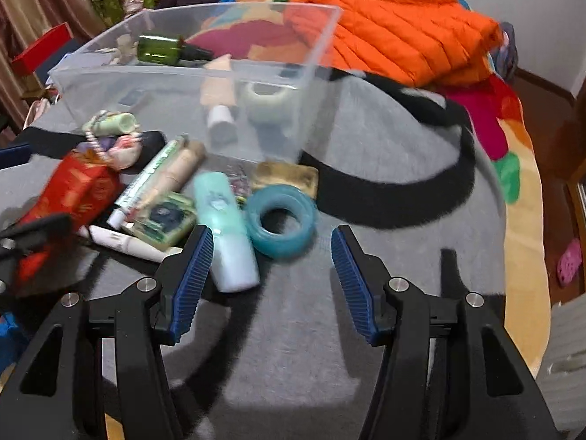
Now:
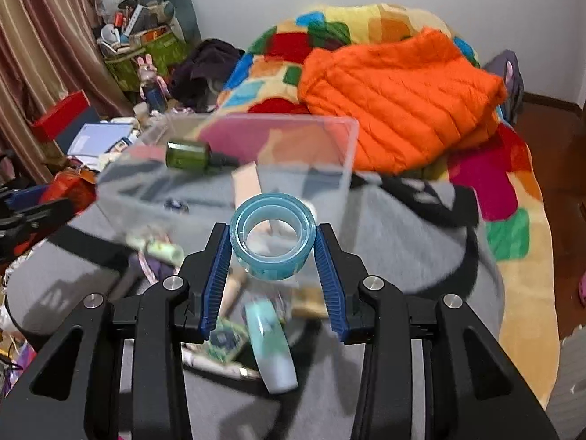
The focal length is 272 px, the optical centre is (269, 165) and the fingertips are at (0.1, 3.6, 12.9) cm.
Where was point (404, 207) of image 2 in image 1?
[391, 99]
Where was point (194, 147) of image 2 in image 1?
[167, 38]
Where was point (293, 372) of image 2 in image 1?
[251, 266]
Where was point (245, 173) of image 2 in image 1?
[218, 63]
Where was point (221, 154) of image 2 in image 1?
[195, 47]
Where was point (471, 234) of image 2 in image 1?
[466, 135]
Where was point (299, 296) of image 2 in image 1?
[263, 171]
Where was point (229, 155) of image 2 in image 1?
[203, 49]
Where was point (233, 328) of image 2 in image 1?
[179, 202]
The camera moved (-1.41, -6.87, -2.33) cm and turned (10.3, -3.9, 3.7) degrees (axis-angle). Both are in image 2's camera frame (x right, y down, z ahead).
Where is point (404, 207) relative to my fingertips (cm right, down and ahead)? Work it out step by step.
Same point in image 1: (391, 99)
Lens distortion: too large to triangulate
Estimated depth ≈ 24.1 cm
Right of the camera ≈ 13.3 cm
Down from the camera ≈ 4.2 cm
Offset = (right, down, depth) − fingertips = (13.3, 4.2, 24.1) − (0.1, 3.6, 12.9) = (13.2, 0.6, 11.2) cm
Between the fingers? no
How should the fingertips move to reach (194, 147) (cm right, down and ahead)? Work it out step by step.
Same point in image 1: (167, 38)
Lens distortion: too large to triangulate
Estimated depth ≈ 33.7 cm
Right of the camera ≈ -9.5 cm
Down from the camera ≈ -2.2 cm
Offset = (right, down, depth) − fingertips = (-9.5, -2.2, 33.7) − (0.1, 3.6, 12.9) = (-9.6, -5.8, 20.8) cm
Between the fingers? no
